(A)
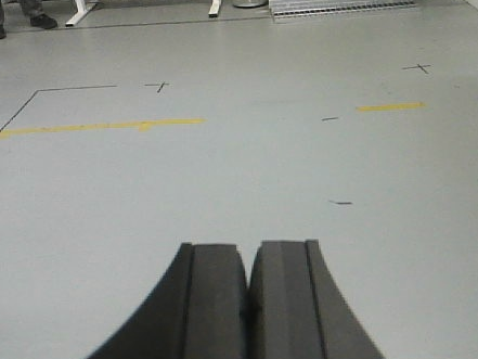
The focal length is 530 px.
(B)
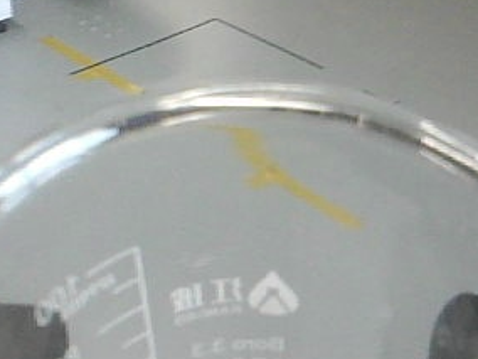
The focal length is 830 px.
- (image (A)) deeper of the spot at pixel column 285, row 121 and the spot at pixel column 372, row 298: The spot at pixel column 285, row 121
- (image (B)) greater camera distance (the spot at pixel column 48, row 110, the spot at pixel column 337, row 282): The spot at pixel column 48, row 110
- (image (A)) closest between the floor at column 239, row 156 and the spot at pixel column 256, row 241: The spot at pixel column 256, row 241
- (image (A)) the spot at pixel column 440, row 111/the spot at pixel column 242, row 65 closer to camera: The spot at pixel column 440, row 111
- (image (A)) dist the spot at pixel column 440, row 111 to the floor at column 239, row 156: 0.86 m
